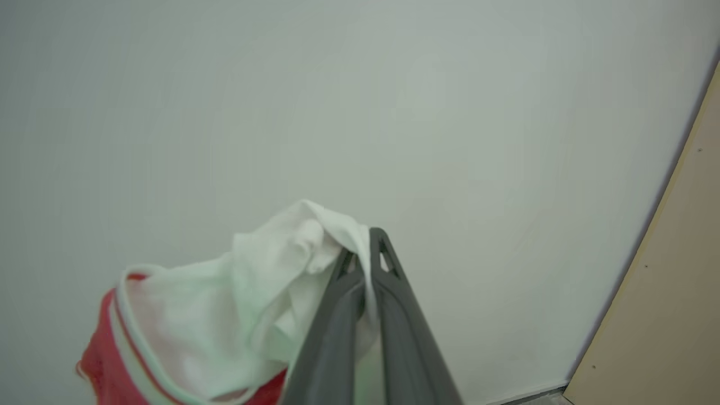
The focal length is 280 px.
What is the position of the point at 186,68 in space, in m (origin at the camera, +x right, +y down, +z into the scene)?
(-0.218, -0.159, 0.345)

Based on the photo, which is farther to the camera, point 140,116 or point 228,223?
point 228,223

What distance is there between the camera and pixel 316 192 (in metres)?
0.450

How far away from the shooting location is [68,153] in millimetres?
341

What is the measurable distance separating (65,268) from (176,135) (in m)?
0.261

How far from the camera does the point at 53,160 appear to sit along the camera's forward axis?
13.26 inches

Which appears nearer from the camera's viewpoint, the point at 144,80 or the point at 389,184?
the point at 144,80

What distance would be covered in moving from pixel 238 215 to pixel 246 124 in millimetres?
144

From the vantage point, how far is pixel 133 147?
14.24 inches

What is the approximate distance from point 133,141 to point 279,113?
0.641ft

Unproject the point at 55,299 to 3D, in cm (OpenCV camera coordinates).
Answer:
(-45.5, 15.9, 38.9)

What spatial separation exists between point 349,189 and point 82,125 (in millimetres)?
365

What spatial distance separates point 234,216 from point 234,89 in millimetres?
190

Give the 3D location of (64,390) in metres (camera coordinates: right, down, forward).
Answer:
(-0.495, 0.332, 0.426)

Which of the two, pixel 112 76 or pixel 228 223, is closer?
pixel 112 76

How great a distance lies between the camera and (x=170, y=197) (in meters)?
0.397

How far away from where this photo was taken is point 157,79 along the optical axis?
0.340 m

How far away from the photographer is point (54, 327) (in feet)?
1.304

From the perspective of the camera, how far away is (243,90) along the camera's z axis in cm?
37.1

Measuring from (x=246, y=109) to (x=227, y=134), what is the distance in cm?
4.3

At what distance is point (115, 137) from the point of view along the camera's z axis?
1.151 feet
